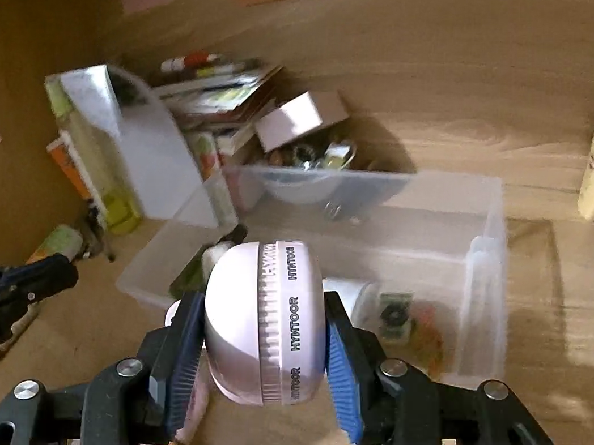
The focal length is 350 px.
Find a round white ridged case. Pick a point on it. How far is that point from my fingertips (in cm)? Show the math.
Where the fingertips would meet: at (260, 314), depth ≈ 12.9 cm
Round white ridged case: at (264, 336), depth ≈ 9.7 cm
Ahead = object depth - fingertip depth = 9.7 - 12.9 = -3.2 cm
Right of the fingertips ≈ 0.1 cm
Down from the fingertips ≈ -0.3 cm
Straight-line distance = √(ahead² + right² + down²) = √((-3.2)² + 0.1² + (-0.3)²) = 3.2 cm
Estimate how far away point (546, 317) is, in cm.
19.4
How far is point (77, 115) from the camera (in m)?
0.355
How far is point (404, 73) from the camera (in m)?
0.307
